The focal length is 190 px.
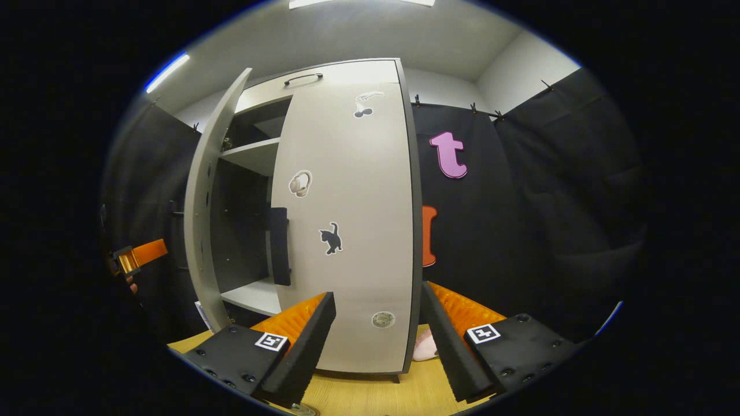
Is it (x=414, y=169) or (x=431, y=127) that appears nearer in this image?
(x=414, y=169)

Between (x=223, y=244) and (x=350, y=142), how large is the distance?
1.416ft

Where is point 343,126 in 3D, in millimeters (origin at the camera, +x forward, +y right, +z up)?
(303, -51, 181)

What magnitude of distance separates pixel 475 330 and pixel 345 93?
0.45 metres

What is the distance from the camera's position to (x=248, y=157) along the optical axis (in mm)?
389

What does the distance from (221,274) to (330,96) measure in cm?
55.7

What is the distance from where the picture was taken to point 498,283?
691 mm

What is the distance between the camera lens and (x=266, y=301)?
1.128ft

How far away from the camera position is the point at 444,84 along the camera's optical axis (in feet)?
3.31

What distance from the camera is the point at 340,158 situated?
0.30 metres

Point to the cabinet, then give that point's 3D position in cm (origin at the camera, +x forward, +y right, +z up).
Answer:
(324, 219), at (28.6, -7.5, -1.3)

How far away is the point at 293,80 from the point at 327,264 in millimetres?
523

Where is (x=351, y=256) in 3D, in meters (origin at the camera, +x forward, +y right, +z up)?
(0.279, -0.031, -0.078)

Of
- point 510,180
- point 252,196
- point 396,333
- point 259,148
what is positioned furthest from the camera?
point 510,180

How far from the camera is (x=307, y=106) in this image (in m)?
0.32

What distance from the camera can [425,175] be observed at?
2.633 ft

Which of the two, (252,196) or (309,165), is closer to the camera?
(309,165)

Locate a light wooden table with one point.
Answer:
[370,398]

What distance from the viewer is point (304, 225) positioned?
28.6 centimetres
